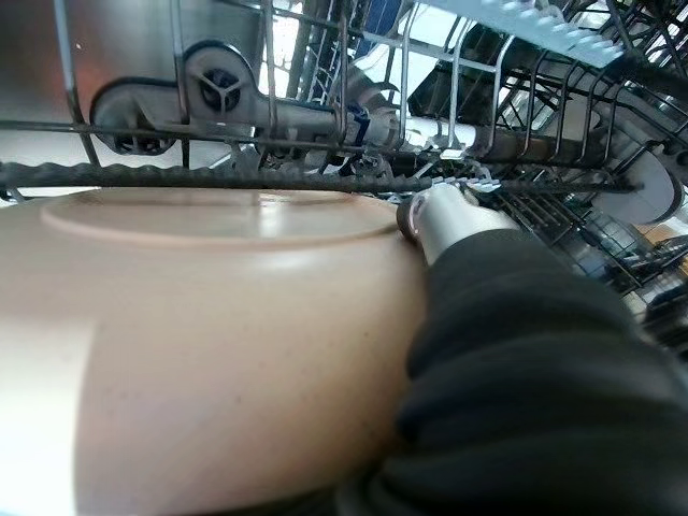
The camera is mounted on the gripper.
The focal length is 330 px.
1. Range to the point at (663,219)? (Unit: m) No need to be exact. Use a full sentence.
From the look of it, the point at (663,219) is 0.29 m from the camera.
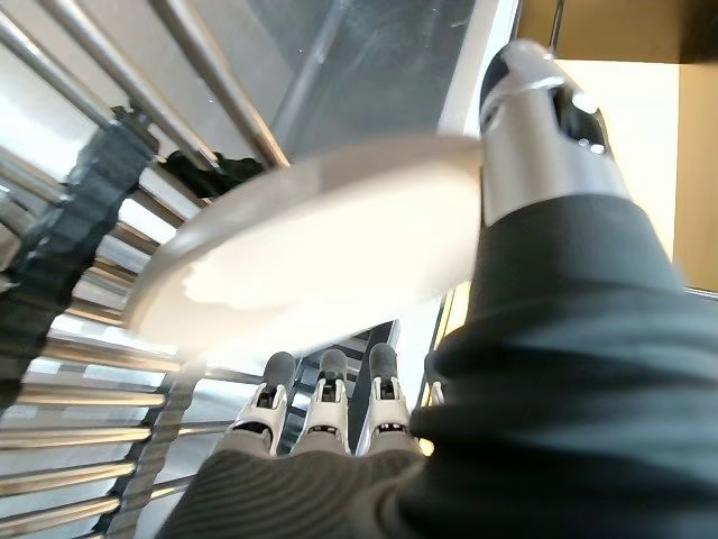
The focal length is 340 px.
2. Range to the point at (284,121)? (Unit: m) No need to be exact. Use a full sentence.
From the look of it, the point at (284,121) is 0.41 m from the camera.
